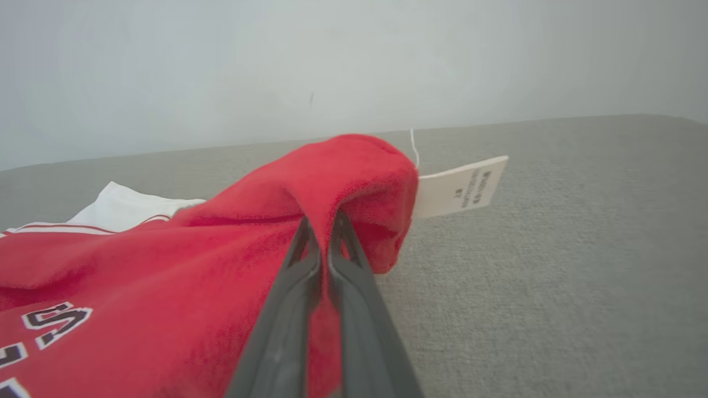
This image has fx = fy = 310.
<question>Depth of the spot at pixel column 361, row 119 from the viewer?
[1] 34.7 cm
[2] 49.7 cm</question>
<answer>2</answer>
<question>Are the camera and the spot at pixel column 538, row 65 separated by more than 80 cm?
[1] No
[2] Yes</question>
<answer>1</answer>
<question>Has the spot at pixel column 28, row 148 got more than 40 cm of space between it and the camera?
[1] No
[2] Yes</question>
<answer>2</answer>
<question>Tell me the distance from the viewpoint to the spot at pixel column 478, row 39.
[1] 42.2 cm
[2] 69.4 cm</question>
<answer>1</answer>
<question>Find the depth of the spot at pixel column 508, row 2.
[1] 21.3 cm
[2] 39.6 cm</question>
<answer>2</answer>
